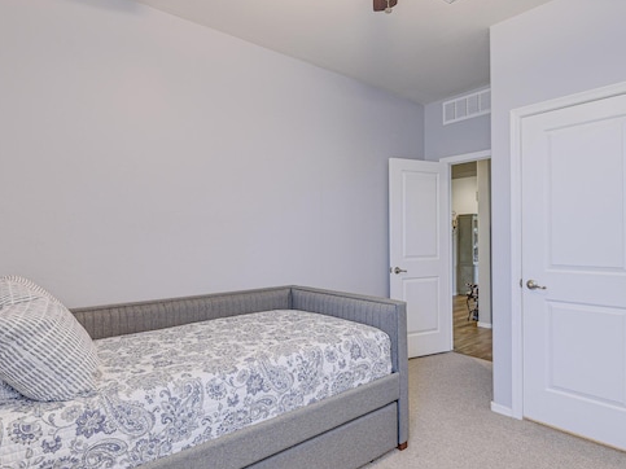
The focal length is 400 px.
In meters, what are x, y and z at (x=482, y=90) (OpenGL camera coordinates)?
(1.68, 1.43, -4.01)

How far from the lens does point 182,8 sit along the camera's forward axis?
261cm

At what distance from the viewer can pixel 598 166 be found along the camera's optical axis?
240 cm

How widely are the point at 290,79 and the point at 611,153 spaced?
231cm

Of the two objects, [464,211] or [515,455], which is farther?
[464,211]

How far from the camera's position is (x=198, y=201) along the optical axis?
2807 mm

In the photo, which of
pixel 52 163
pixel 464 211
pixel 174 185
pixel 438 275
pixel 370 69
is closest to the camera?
pixel 52 163

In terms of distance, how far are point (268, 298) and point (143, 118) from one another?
1.52m

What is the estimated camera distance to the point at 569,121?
8.25 feet

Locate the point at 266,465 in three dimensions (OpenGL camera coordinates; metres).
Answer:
(-0.20, -1.00, -1.71)

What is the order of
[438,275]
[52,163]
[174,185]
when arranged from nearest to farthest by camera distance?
[52,163] < [174,185] < [438,275]

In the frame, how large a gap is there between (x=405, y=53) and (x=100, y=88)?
90.3 inches

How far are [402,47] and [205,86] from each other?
61.4 inches

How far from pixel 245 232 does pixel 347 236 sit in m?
1.11

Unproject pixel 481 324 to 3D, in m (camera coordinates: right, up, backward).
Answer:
(2.32, -1.24, -5.53)

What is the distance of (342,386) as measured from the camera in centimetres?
208

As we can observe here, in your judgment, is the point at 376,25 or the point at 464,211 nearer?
the point at 376,25

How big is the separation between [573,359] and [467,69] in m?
2.51

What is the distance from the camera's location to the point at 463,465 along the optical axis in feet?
7.03

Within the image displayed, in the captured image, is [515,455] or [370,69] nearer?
[515,455]

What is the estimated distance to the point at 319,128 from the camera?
357 centimetres

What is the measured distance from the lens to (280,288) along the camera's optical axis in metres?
3.13

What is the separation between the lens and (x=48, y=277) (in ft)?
7.25
